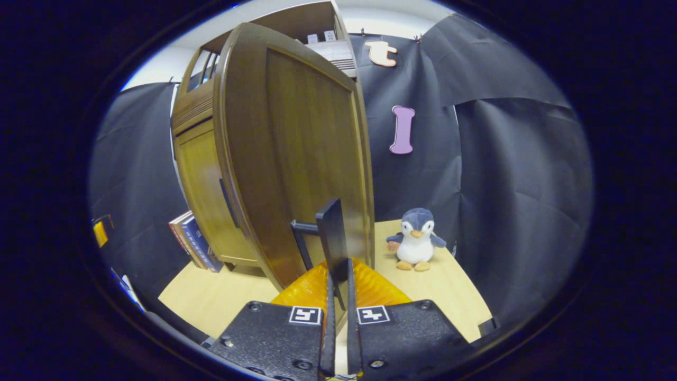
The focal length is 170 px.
more distant: the surface at (x=461, y=237) or the plush penguin at (x=417, y=239): The surface at (x=461, y=237).
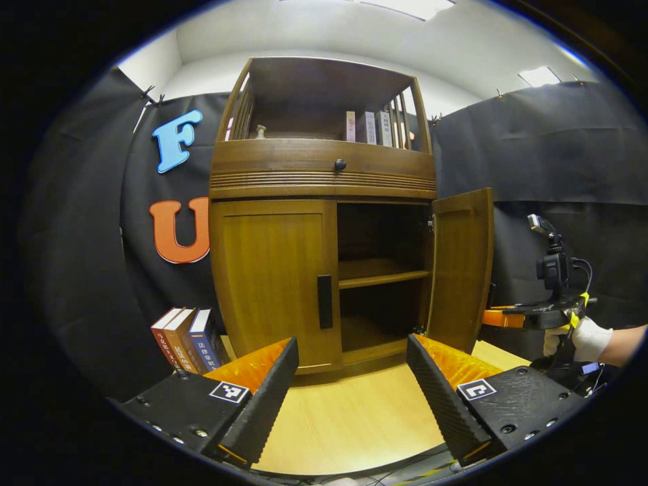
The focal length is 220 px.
more distant: the shelf at (x=382, y=275) or the brown wooden shoe cabinet at (x=321, y=182): The shelf.
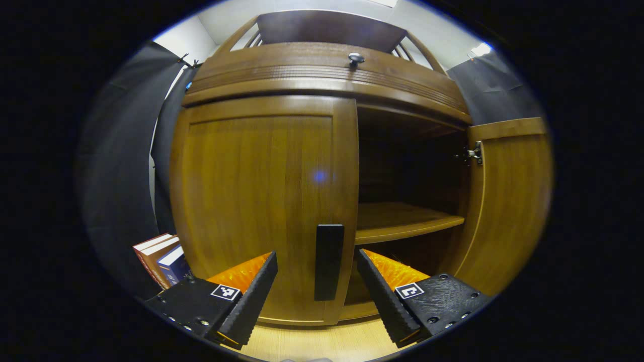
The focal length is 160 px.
more distant: the shelf at (x=403, y=220) or the surface at (x=349, y=100): The shelf at (x=403, y=220).
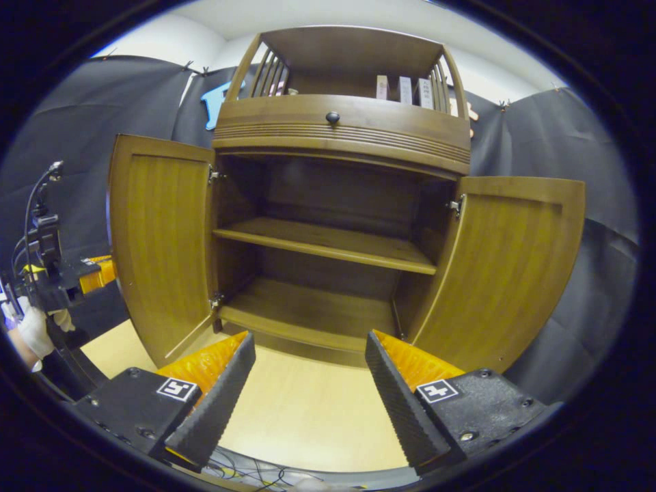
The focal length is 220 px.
more distant: the surface at (x=428, y=105) or the brown wooden shoe cabinet at (x=340, y=130): The surface at (x=428, y=105).
